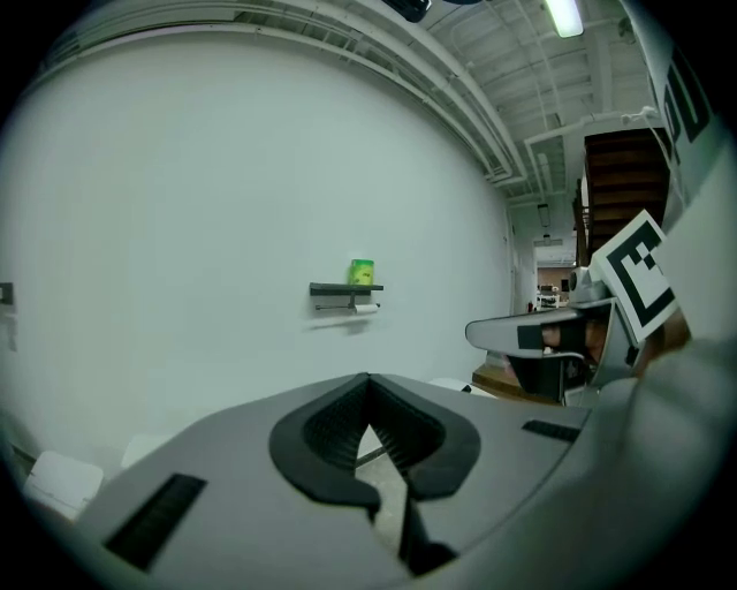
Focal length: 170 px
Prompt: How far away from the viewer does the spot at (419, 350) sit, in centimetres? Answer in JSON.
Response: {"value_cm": 102.5}

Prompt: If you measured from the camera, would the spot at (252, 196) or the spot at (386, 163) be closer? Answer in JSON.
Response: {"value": "spot at (252, 196)"}

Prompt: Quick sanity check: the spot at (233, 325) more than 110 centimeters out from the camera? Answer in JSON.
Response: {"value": false}

